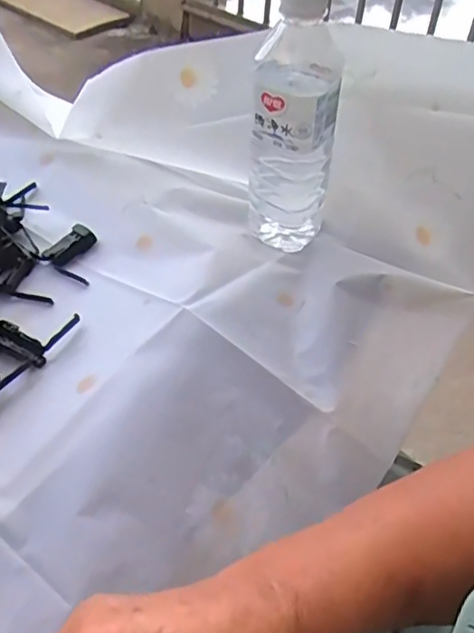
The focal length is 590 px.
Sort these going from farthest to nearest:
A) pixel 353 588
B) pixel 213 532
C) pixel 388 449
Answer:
pixel 388 449
pixel 213 532
pixel 353 588

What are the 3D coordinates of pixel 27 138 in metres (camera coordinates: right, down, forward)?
(-0.216, -0.184, 0.611)

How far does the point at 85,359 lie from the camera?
1.393 feet

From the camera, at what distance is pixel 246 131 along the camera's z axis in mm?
496

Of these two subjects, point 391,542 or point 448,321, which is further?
point 448,321

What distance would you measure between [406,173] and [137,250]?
22.9cm

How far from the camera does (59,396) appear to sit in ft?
1.324

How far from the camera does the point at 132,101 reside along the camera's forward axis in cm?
51.1

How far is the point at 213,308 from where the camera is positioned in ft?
1.429

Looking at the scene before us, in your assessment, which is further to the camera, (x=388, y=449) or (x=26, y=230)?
(x=26, y=230)

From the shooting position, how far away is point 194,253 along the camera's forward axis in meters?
0.488

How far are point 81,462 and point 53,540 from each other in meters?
0.047

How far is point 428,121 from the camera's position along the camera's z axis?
1.428 feet

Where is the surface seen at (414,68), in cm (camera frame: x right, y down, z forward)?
(12.8, -17.8, 41.8)

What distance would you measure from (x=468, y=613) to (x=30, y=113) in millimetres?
566

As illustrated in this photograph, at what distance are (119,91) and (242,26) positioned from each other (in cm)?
181.8

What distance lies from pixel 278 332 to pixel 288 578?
215mm

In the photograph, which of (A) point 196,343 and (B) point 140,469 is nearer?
(B) point 140,469

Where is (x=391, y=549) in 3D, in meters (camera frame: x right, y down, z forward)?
(0.070, 0.106, 0.269)

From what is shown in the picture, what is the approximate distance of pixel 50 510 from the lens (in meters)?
0.348

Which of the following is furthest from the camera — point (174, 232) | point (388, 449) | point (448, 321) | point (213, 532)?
point (174, 232)

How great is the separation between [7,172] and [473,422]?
2.774 feet

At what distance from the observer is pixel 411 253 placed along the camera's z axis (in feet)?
1.557
